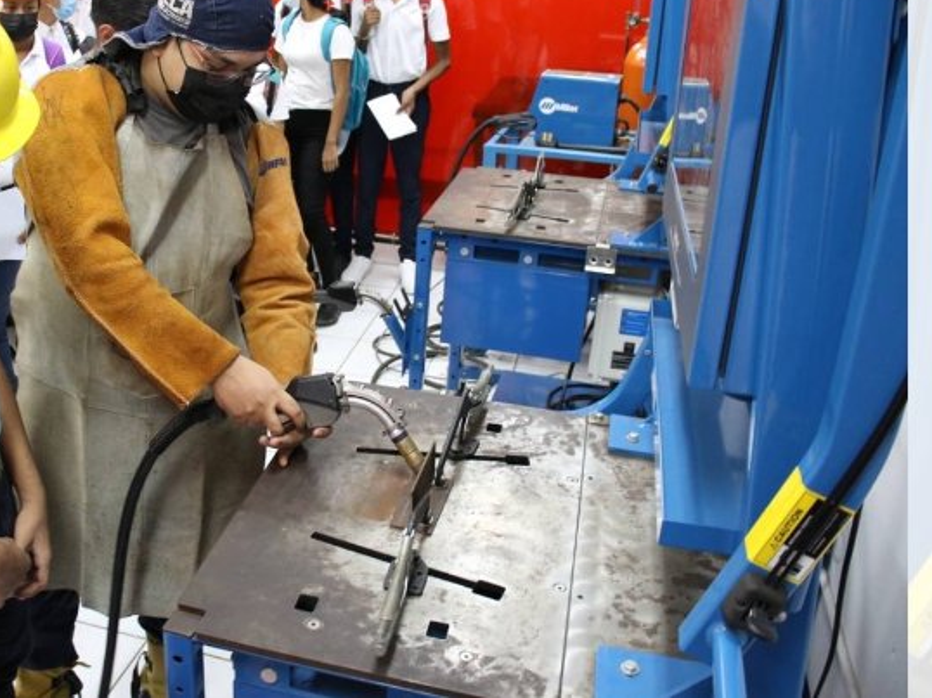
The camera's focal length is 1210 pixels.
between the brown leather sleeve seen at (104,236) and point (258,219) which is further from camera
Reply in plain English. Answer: Point (258,219) is the farther one.
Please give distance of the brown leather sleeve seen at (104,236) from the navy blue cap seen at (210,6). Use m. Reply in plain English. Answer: Roughly 0.35 metres.
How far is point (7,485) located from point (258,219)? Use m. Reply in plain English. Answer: It comes to 0.56 metres.
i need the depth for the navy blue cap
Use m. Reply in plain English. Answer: Estimated at 1.65 metres.
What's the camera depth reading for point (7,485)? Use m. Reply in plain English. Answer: Close to 1.80 metres.
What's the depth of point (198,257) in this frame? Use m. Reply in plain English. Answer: Around 1.82 metres.
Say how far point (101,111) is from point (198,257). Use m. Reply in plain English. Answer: Estimated: 0.27 metres.
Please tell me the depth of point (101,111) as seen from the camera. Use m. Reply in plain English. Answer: The camera is 1.69 metres from point (101,111).
